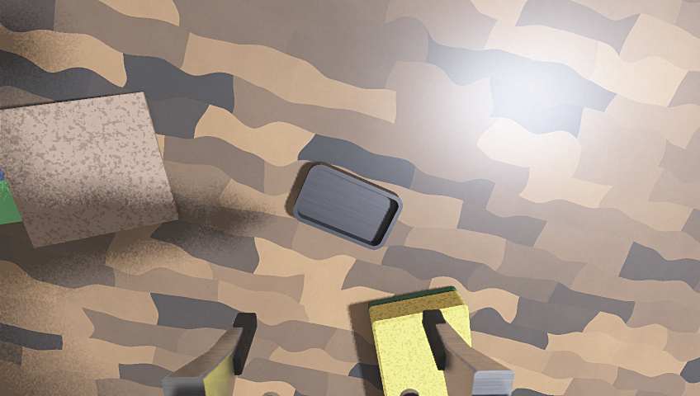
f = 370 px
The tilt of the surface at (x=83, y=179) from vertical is 78 deg.
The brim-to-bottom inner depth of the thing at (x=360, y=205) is 8 millimeters.
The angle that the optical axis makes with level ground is 73 deg.
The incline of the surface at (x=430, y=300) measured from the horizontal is 89 deg.
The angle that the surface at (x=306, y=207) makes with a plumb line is 90 deg.
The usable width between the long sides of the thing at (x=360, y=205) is 38 millimeters.
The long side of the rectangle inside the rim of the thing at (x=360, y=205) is 65 millimeters.
